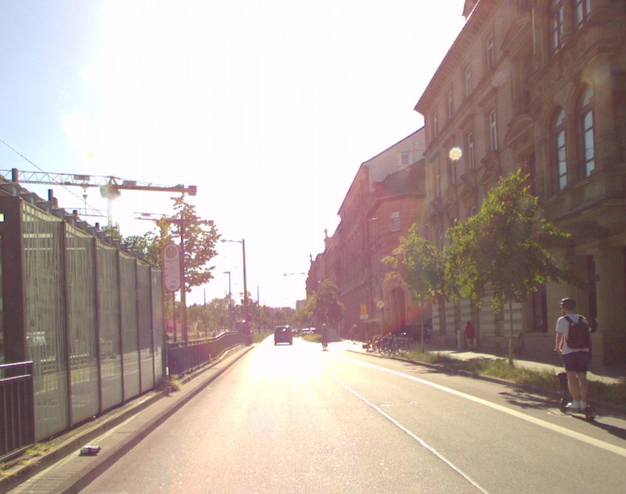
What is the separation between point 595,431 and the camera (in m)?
7.87

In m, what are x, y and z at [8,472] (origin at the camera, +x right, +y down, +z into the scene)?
(-2.72, 1.97, 4.40)

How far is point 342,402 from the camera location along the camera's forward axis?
428 inches

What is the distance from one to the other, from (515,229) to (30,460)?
1418 centimetres

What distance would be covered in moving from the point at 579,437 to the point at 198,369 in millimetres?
12077

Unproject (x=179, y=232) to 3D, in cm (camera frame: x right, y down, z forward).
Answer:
(-454, -44, 1820)

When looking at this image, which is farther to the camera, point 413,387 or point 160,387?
point 413,387

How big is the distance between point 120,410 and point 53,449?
2746mm

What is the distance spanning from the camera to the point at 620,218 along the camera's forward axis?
50.4 ft

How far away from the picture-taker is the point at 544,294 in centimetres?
2159

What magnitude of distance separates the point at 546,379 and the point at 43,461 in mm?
11705

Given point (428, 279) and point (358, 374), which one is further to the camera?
point (428, 279)

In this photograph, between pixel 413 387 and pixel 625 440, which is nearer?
pixel 625 440

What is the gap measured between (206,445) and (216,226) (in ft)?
40.8

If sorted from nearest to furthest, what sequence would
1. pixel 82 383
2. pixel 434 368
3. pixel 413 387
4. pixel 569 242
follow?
pixel 82 383
pixel 413 387
pixel 569 242
pixel 434 368

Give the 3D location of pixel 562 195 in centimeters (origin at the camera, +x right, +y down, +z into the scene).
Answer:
(766, -147, 1788)

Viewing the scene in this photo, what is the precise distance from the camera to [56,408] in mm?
5996

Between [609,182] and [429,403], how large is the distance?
8.78m

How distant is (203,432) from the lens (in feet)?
25.0

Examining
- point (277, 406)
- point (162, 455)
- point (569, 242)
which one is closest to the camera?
point (162, 455)

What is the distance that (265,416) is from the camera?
914 centimetres

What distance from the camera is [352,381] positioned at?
15.2 m

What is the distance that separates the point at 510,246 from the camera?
16.1 meters
